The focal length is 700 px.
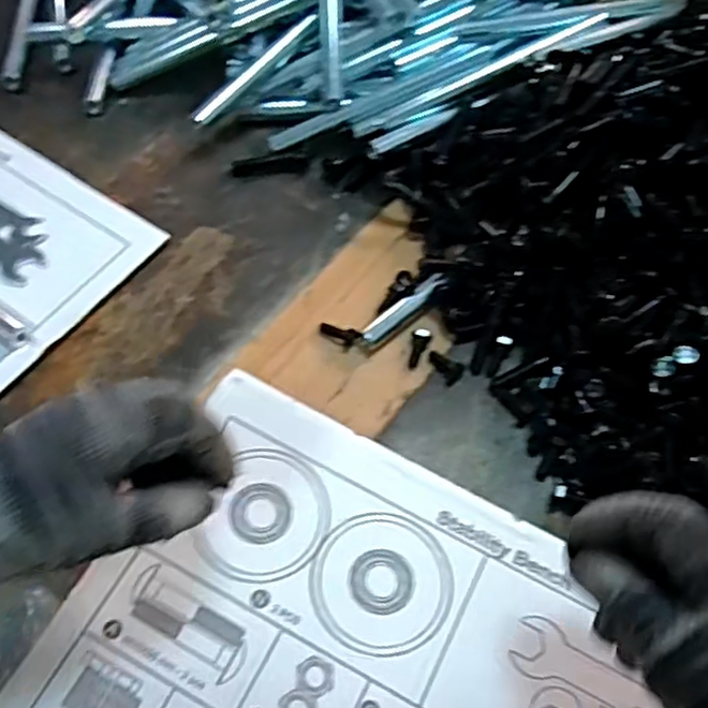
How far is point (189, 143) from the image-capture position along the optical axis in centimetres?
55.4

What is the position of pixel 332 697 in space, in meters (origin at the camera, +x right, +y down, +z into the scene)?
(-0.011, 0.168, 0.326)

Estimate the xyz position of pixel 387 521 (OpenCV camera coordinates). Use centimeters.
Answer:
(1.8, 9.2, 37.6)

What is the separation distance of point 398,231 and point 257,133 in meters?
0.140

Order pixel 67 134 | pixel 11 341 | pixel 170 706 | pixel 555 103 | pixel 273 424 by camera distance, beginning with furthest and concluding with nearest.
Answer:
pixel 67 134
pixel 555 103
pixel 11 341
pixel 273 424
pixel 170 706

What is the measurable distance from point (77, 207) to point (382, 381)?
25.6cm

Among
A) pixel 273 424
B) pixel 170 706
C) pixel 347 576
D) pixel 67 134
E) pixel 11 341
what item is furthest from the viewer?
pixel 67 134

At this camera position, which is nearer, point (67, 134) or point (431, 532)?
point (431, 532)

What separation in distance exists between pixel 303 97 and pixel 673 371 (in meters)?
0.340

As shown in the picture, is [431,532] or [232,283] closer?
[431,532]

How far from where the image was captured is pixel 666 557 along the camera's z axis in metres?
0.264

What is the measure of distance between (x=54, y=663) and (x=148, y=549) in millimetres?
69

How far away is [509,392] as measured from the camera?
454 millimetres

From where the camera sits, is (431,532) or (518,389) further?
(518,389)

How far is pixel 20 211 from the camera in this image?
1.635ft

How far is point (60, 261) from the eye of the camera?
480 millimetres

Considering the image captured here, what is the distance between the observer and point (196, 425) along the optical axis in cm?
27.6

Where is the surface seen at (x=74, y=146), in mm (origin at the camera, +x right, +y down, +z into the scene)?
(-217, -159, 545)

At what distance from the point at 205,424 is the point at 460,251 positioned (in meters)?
0.287

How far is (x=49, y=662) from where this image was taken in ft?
1.049

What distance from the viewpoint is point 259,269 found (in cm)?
49.4

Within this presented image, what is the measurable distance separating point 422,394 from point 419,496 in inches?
3.34

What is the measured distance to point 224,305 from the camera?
0.476 meters
